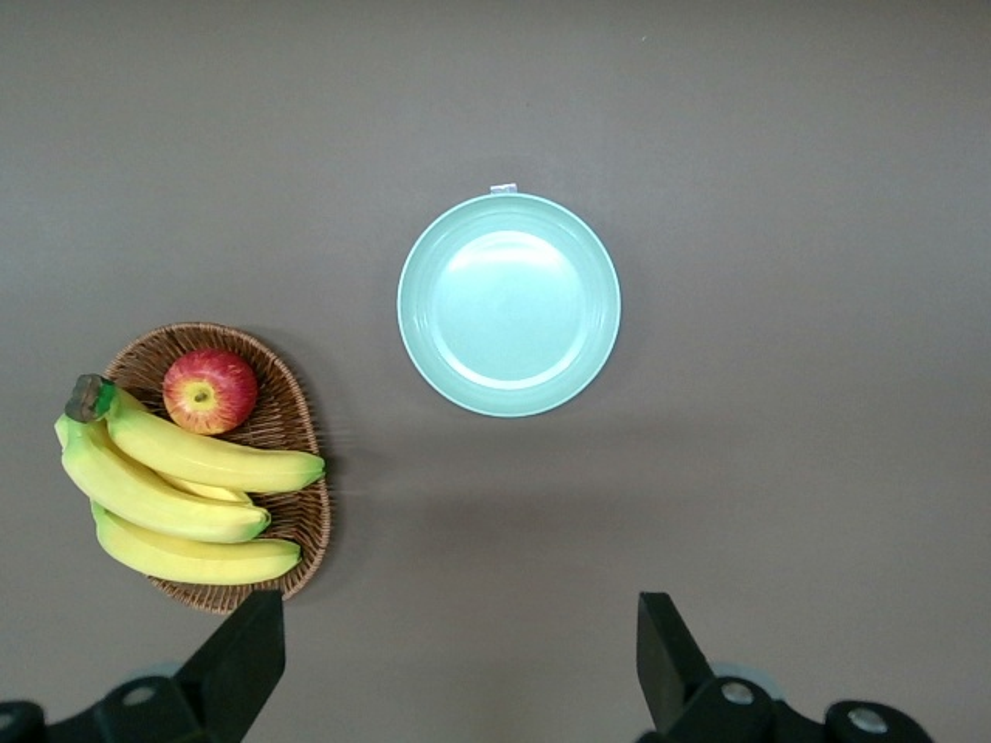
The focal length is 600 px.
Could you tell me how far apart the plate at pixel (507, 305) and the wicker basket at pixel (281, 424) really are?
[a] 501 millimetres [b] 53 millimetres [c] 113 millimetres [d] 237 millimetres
[d] 237 millimetres
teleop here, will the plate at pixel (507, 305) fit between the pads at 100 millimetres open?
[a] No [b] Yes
[a] No
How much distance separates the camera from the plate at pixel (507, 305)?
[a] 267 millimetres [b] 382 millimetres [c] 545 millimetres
[c] 545 millimetres
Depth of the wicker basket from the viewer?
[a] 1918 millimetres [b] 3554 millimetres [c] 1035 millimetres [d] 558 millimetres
[d] 558 millimetres
